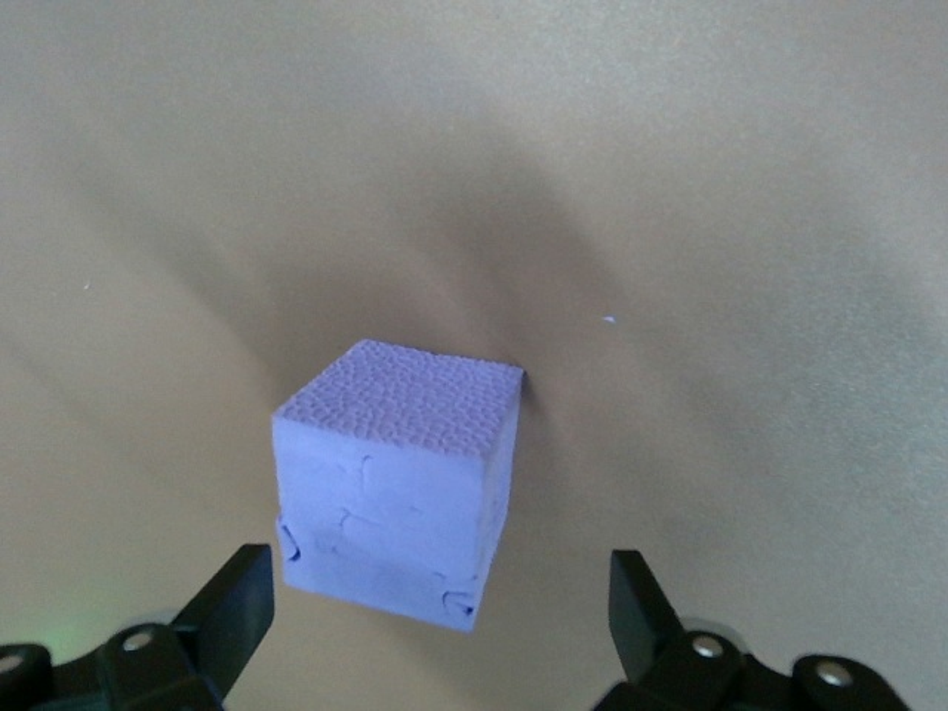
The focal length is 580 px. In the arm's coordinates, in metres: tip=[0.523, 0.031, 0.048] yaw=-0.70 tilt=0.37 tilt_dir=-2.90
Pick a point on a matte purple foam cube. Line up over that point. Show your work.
Matte purple foam cube: at (393, 448)
Where the gripper would land: (442, 578)
Offset right in the picture ~ -0.010 m
Offset up in the picture ~ 0.043 m
Picture right, in the arm's axes = (cos(yaw), sin(yaw)) = (cos(-0.70), sin(-0.70)) = (0.765, -0.644)
Picture up, in the arm's axes = (-sin(yaw), cos(yaw)) = (0.644, 0.765)
Move = offset right * picture right + offset up * picture up = -0.010 * (0.765, -0.644) + 0.043 * (0.644, 0.765) = (0.020, 0.039) m
New position = tip + move = (0.523, 0.031) + (0.020, 0.039) = (0.543, 0.070) m
Length of the move = sqrt(0.020**2 + 0.039**2) = 0.044 m
Lined up before moving (within 0.02 m)? 0.044 >= 0.02, so no
